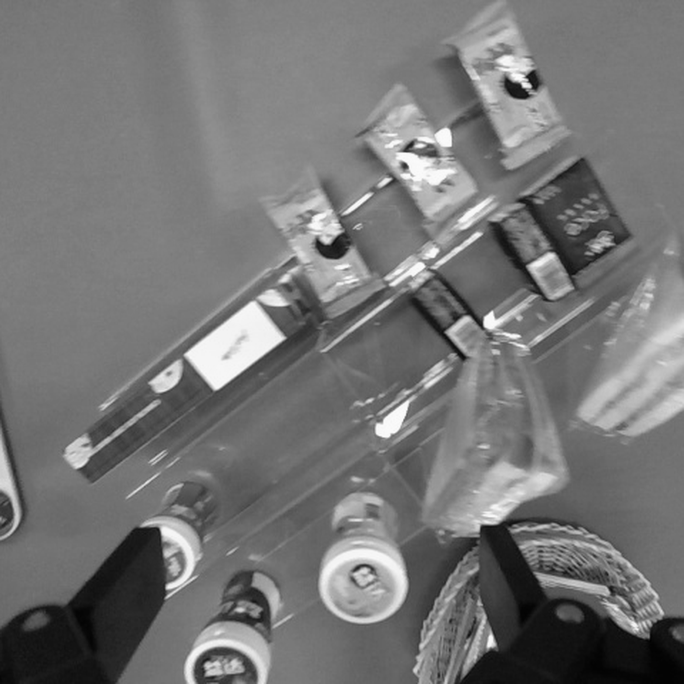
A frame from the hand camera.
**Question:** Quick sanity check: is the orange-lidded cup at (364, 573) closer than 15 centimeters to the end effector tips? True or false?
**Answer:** false

